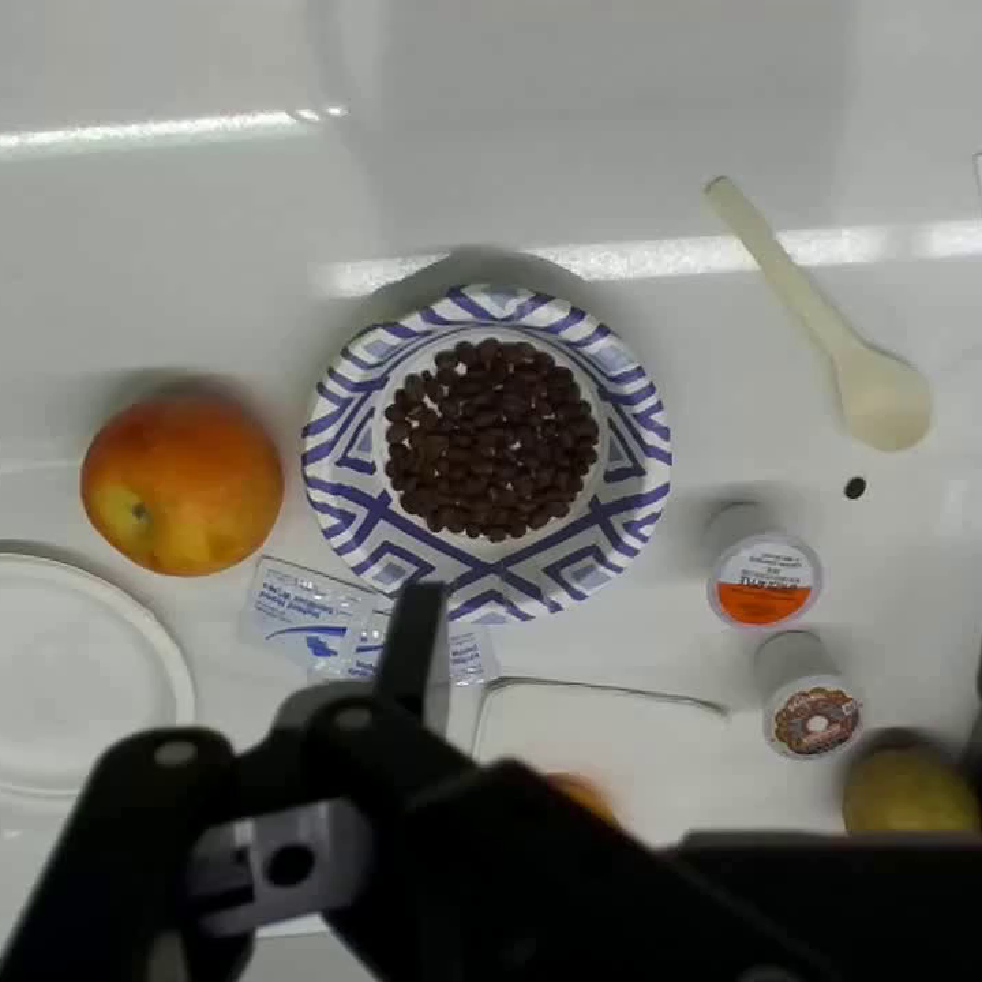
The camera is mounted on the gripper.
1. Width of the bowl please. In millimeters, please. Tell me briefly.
I'd estimate 152 millimetres.
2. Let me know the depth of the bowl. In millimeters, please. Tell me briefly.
The depth is 419 millimetres.
